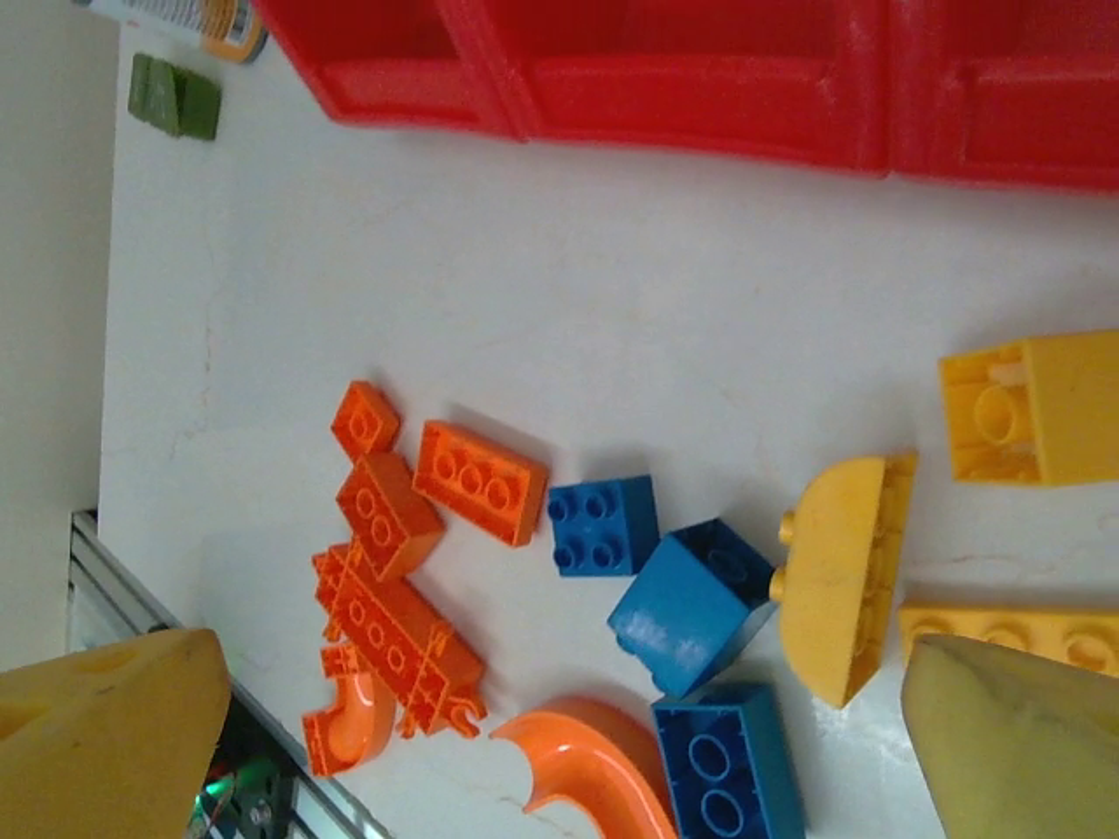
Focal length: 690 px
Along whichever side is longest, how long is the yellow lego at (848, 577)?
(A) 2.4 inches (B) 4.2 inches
(A) 2.4 inches
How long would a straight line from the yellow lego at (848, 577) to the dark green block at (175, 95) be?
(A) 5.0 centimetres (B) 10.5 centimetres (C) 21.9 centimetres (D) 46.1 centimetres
(D) 46.1 centimetres
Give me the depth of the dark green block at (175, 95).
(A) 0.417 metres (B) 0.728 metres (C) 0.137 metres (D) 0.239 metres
(A) 0.417 metres
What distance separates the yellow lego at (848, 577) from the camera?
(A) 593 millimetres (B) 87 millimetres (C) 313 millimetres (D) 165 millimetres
(D) 165 millimetres
